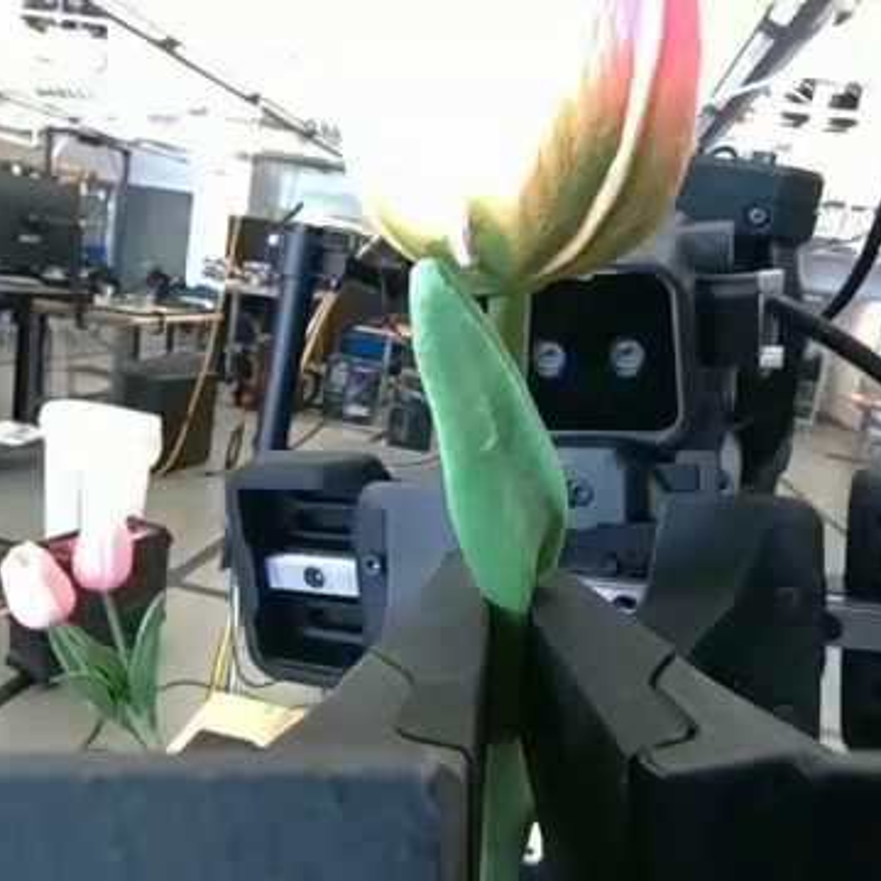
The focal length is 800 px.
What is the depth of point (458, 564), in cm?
9.9
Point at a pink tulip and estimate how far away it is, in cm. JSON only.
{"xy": [37, 588], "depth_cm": 42.7}
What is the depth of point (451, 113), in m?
0.088
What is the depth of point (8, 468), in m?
3.966
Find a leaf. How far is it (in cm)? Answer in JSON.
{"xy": [145, 647], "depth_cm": 49.0}
